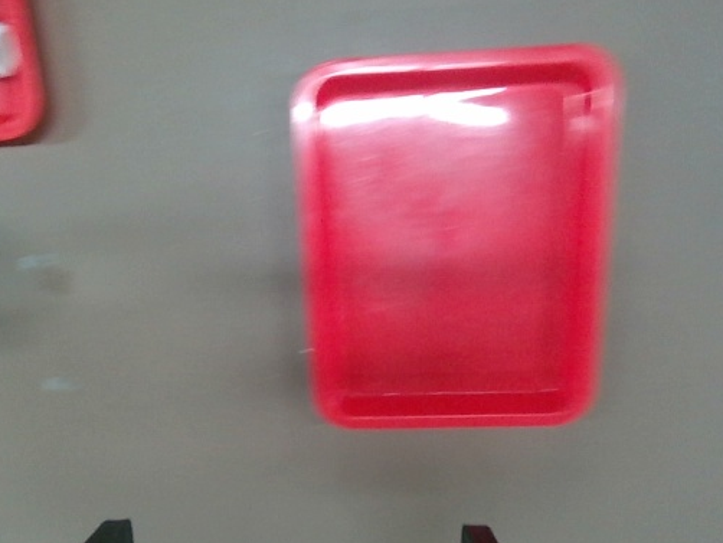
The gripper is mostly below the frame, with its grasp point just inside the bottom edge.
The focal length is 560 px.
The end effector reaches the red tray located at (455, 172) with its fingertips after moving 11.9cm to the right, 16.5cm up and 35.8cm forward.
